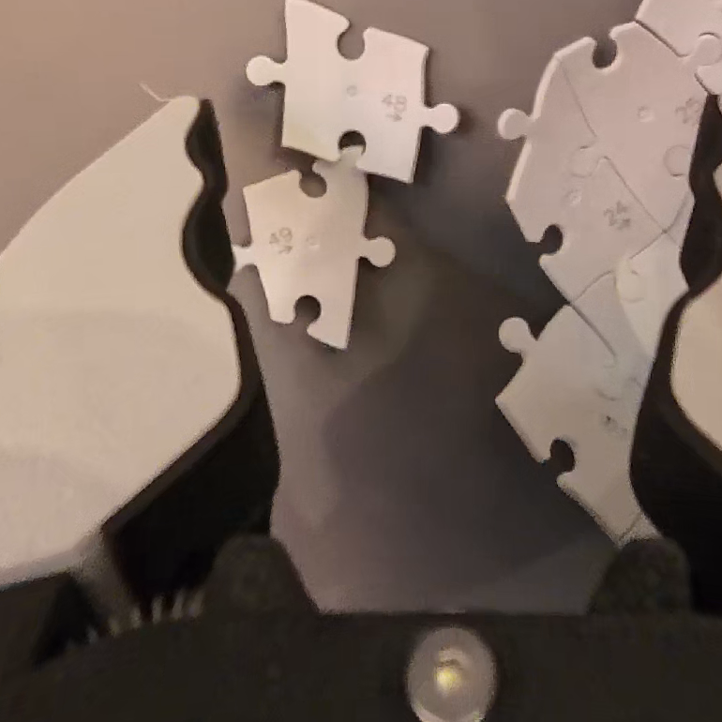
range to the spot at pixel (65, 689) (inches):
2
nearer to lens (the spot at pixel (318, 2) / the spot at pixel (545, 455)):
spot at pixel (318, 2)
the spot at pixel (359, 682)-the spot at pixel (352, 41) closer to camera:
spot at pixel (359, 682)
